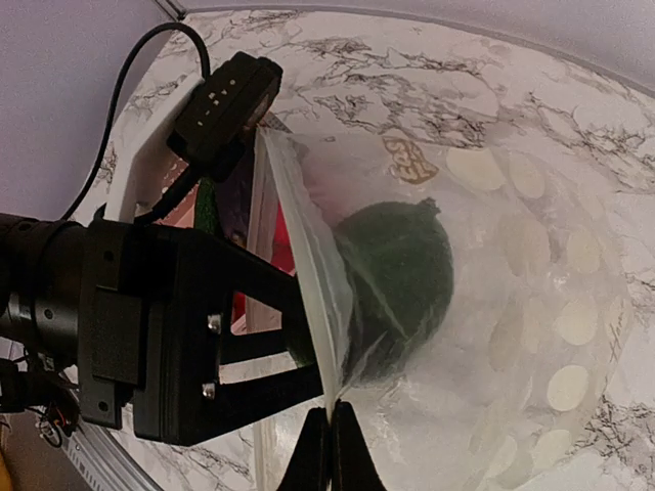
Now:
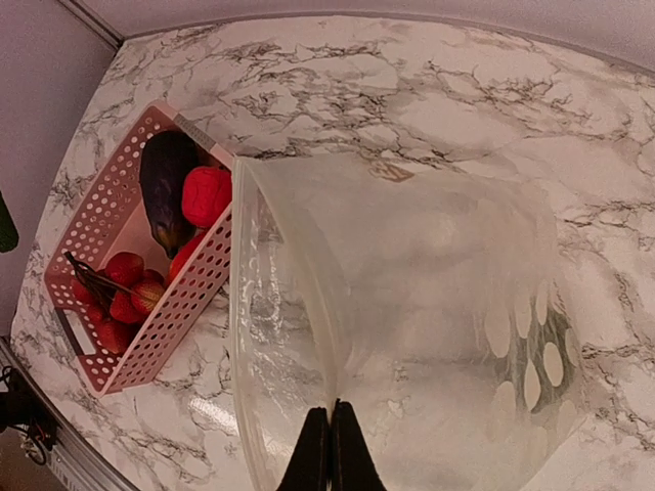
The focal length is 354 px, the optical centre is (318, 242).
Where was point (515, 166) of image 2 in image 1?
[604, 220]
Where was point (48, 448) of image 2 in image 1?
[67, 434]
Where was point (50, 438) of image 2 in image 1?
[70, 425]
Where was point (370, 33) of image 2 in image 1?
[470, 50]
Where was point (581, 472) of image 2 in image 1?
out of view
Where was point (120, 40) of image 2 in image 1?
[181, 12]
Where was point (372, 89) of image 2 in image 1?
[470, 113]
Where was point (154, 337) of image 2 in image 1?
hidden
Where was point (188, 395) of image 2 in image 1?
hidden
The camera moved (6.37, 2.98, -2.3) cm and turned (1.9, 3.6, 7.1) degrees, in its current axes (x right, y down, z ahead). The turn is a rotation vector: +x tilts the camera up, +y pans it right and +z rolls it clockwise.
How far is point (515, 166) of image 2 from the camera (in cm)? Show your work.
In image 1: (604, 220)
Lens distortion: too large to triangulate
Estimated depth ≈ 30.7 cm
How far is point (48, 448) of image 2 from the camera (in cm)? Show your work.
In image 1: (67, 434)
Lens distortion: too large to triangulate
Estimated depth ≈ 41.4 cm
